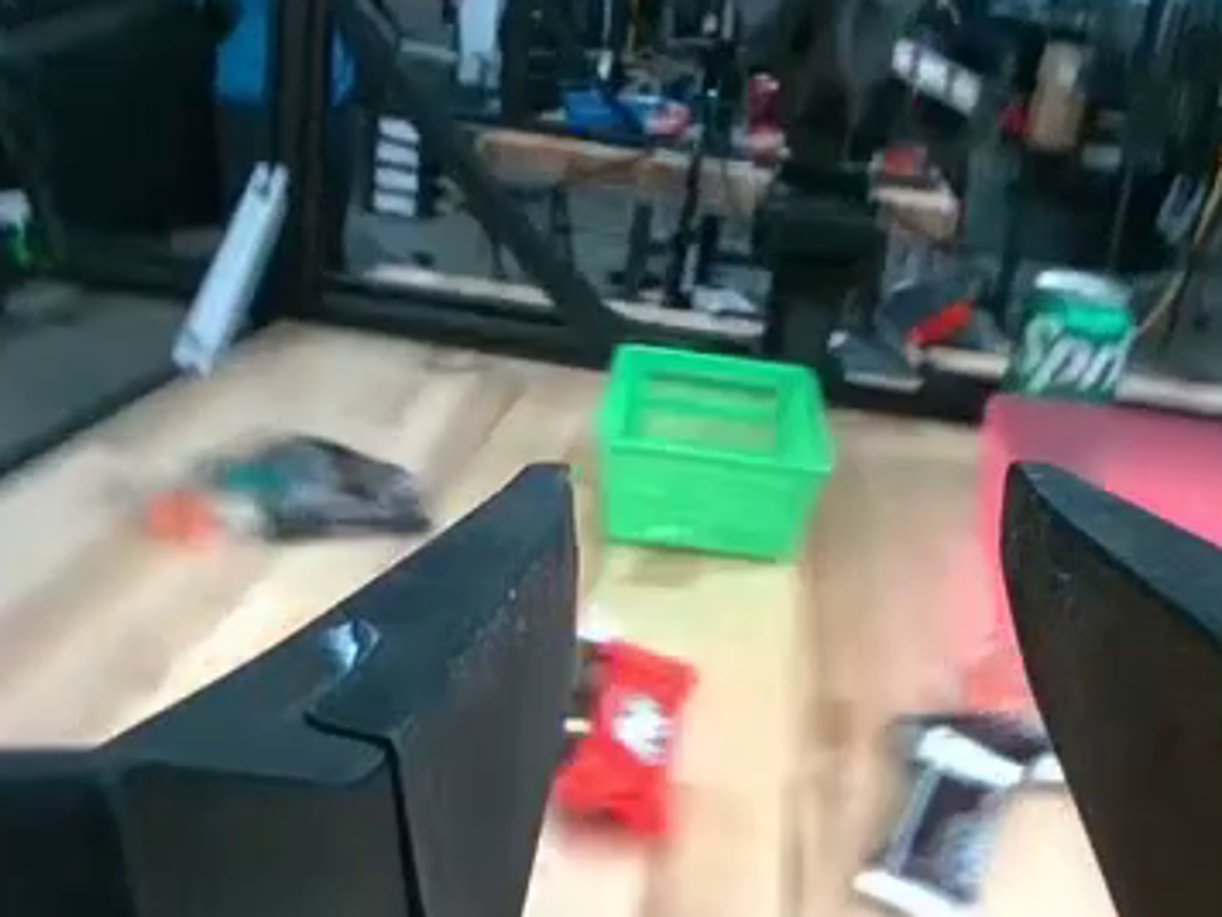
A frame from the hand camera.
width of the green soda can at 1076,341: 5.7cm
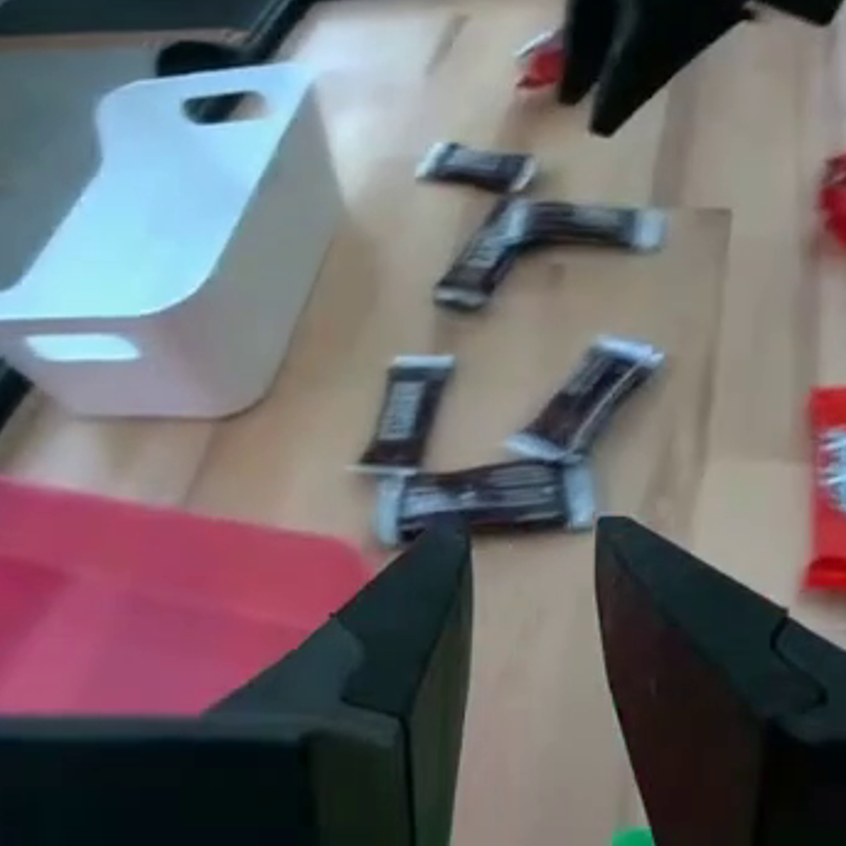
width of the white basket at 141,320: 20.9cm
